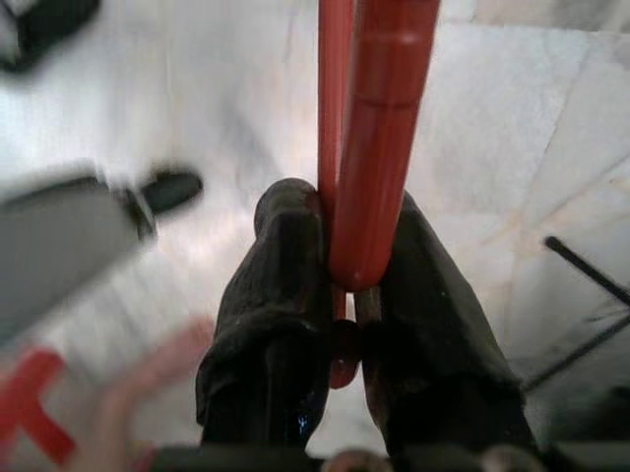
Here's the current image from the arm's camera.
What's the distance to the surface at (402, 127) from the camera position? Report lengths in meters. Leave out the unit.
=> 0.06
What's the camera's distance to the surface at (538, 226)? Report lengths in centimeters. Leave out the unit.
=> 77
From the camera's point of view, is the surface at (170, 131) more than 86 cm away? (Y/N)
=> N
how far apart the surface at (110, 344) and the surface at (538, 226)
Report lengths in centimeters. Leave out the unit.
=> 84
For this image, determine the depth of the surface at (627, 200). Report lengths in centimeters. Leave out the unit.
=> 78
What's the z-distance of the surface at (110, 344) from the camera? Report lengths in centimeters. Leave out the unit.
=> 74
